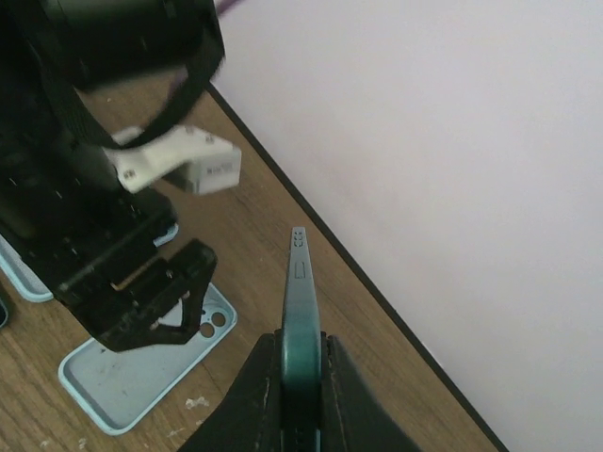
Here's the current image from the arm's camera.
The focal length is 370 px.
Report the depth value at pixel x=562, y=134. In mm, please.
364 mm.
what depth is pixel x=547, y=50 at
In mm, please.
344 mm.
Need to know if pixel x=145, y=46 is further from the camera than pixel x=463, y=318.
Nope.
How much farther into the scene does pixel x=326, y=271 lie than pixel x=271, y=387 in mm?
441 mm.
Using depth, how far is pixel x=562, y=134 from pixel x=547, y=50 in mm?
82 mm.
